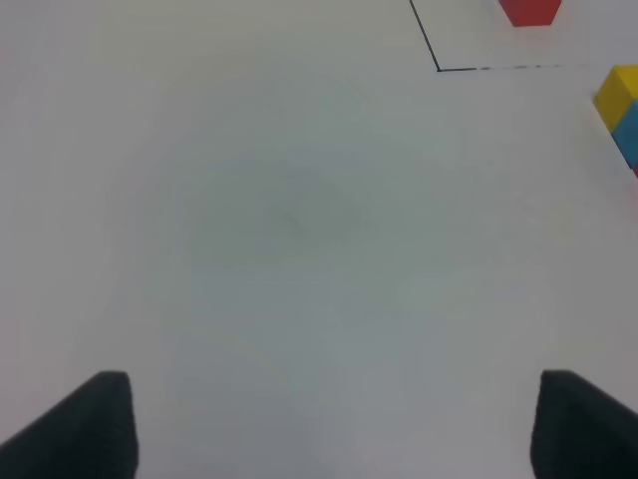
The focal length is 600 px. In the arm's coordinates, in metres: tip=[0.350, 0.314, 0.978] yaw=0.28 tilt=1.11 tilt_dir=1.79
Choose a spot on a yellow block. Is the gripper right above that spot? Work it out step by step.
Yellow block: pixel (618, 92)
Spot straight below the gripper: below the picture
Offset right in the picture ≈ 0.239 m
Offset up in the picture ≈ 0.325 m
Picture right, in the arm's axes = (cos(yaw), sin(yaw)) = (cos(0.28), sin(0.28)) = (0.961, 0.276)
Picture up, in the arm's axes = (-sin(yaw), cos(yaw)) = (-0.276, 0.961)
Move = offset right * picture right + offset up * picture up = 0.239 * (0.961, 0.276) + 0.325 * (-0.276, 0.961) = (0.140, 0.378) m
Target = tip + move = (0.350, 0.314) + (0.140, 0.378) = (0.490, 0.692) m
Length of the move = sqrt(0.140^2 + 0.378^2) = 0.403 m
Lined up (within 0.02 m)? 0.403 >= 0.02, so no
